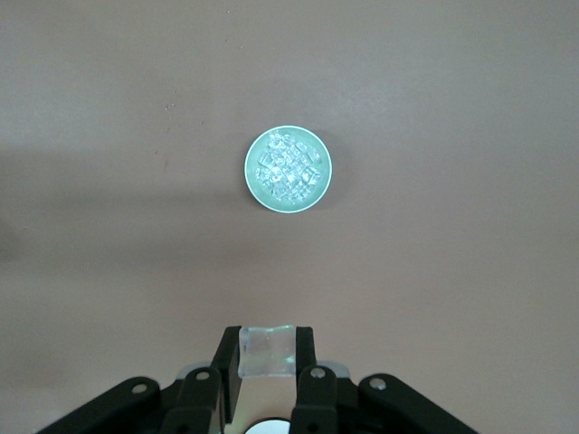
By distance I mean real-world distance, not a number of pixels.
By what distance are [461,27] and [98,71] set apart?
1.896 ft

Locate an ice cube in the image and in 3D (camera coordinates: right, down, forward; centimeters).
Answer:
(267, 352), at (-1.0, 5.6, 14.7)

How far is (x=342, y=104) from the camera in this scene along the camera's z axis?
1.855ft

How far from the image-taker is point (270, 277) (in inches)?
24.80

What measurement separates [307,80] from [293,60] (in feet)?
0.121

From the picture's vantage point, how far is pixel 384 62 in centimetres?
55.1

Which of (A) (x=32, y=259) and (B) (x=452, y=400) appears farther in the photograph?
(B) (x=452, y=400)

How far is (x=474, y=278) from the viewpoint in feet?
2.066

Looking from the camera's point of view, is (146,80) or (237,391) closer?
(237,391)

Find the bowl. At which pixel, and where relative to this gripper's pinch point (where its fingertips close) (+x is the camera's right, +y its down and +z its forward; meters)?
(253, 192), offset (-0.048, -0.101, 0.386)

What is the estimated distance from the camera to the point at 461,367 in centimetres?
67.0

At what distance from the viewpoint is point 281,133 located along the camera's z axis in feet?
1.794

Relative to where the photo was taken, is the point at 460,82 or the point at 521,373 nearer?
the point at 460,82

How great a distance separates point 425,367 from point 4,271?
0.804m

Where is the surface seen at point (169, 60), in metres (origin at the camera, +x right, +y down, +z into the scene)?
(-0.193, -0.251, 0.551)

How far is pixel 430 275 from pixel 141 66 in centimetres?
60.2

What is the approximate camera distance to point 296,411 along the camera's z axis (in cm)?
9.1

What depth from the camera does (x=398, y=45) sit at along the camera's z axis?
545mm

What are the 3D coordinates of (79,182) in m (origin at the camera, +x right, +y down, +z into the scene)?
(-0.364, -0.062, 0.595)
